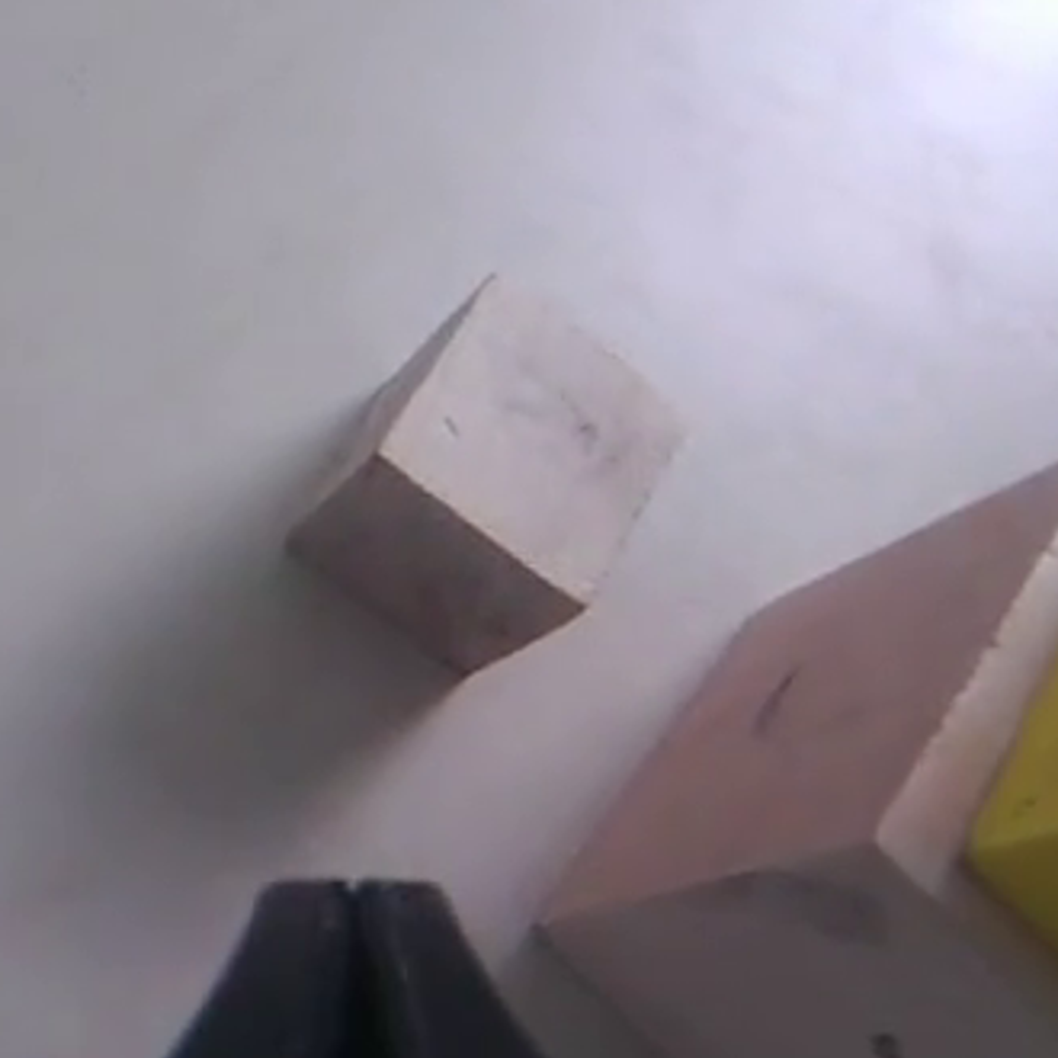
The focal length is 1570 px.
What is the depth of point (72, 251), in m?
0.26
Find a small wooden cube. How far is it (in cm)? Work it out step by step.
Location: (479, 508)
Endpoints: (395, 619), (598, 343)
Size in pixels = √((598 - 395)² + (619 - 343)²) = 343 px
Real size ≈ 5.4 cm
Distance from the camera = focal length · real size / size in pixels = 1570 · 5.4 / 343 = 24.7 cm
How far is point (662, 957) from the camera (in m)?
0.23
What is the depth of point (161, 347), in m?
0.26
